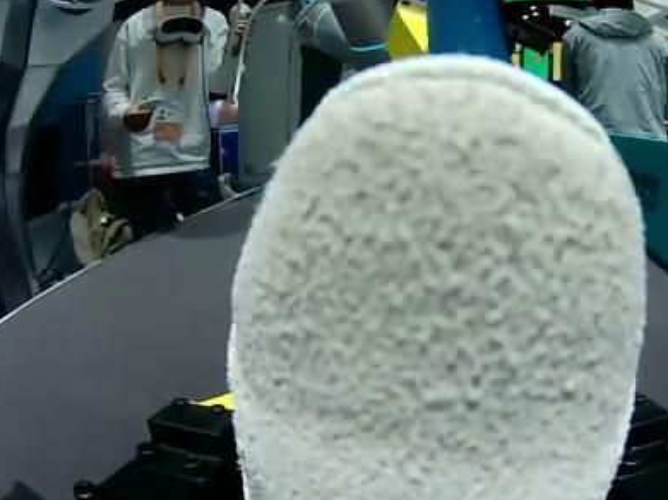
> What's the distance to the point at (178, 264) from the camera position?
Approx. 13.3 in
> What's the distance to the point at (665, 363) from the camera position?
Approx. 5.6 in
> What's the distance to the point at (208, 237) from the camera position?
Approx. 16.5 in
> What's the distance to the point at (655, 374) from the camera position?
Approx. 5.4 in
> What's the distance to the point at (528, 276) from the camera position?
Approx. 1.5 in
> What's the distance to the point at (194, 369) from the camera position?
Approx. 7.3 in
